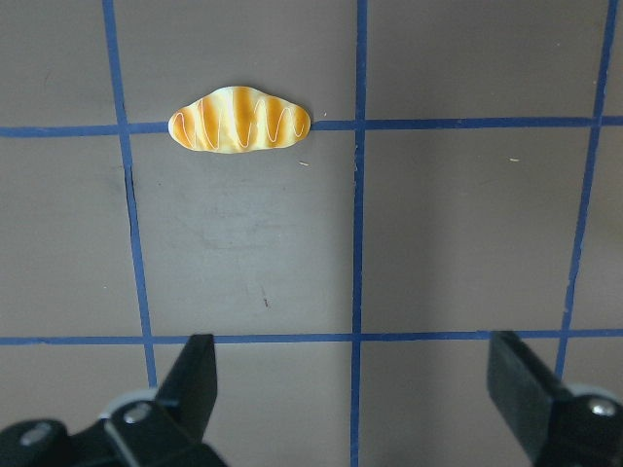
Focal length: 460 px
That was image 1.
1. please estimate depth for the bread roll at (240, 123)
42.5 cm.
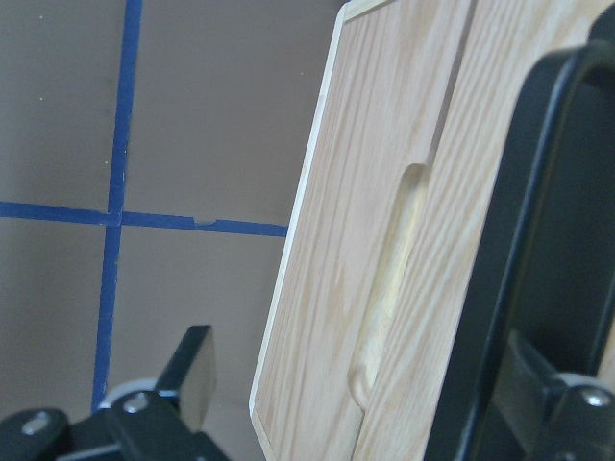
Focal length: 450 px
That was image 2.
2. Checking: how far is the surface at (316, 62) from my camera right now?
33.9 cm.
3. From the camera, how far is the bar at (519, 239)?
11.9 cm.
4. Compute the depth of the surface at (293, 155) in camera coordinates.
35.0 cm.
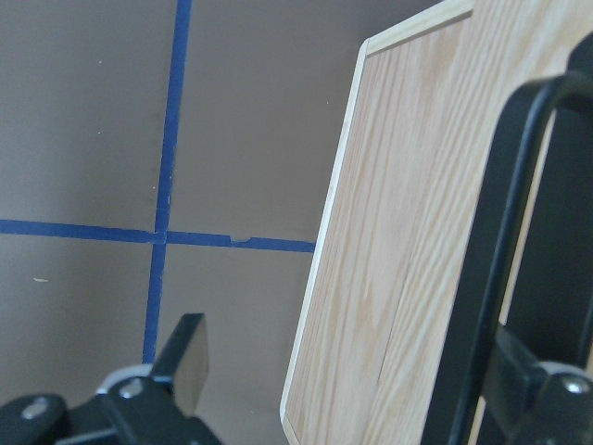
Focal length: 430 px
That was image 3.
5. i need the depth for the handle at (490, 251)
12.3 cm.
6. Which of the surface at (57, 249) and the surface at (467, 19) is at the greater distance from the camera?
The surface at (57, 249).
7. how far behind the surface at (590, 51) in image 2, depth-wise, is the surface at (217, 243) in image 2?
23.0 cm.
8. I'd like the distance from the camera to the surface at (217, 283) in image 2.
35.1 cm.
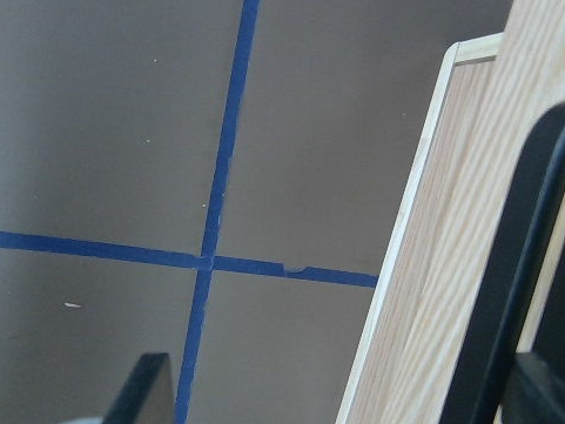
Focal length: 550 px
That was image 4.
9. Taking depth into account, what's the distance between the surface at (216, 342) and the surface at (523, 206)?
28.6 cm.
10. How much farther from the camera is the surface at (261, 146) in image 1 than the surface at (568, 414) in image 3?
35.1 cm.
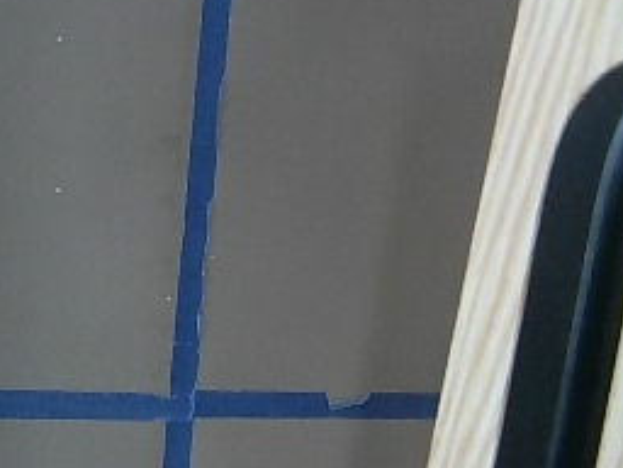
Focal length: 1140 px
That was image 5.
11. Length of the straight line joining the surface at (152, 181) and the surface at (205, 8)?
5.9 cm.
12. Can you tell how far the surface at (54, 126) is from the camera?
36.3 cm.
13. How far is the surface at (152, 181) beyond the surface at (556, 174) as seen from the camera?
22.8 cm.
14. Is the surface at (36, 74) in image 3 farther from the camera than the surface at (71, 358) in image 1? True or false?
False.
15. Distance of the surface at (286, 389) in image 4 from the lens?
40.1 cm.
